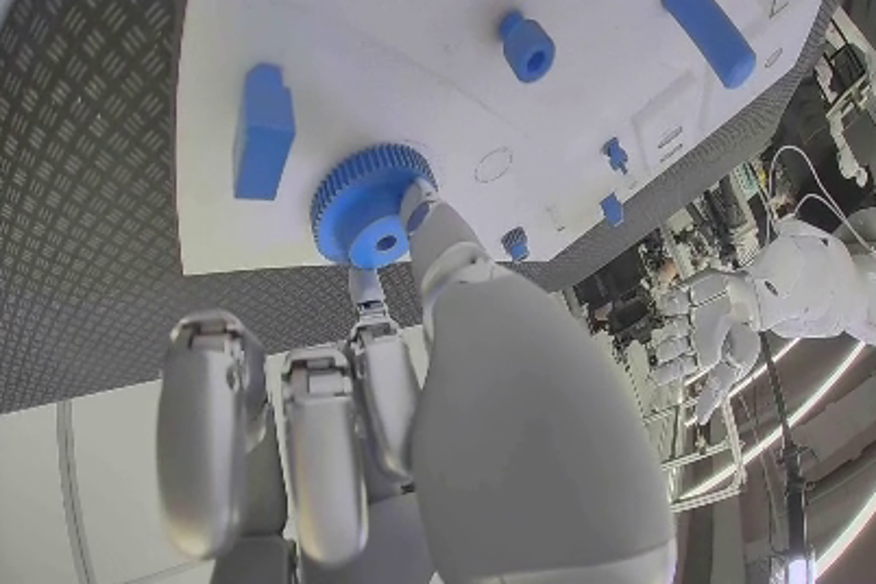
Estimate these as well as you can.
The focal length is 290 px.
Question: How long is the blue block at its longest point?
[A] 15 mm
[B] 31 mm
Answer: B

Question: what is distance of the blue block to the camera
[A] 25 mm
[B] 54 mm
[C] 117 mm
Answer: B

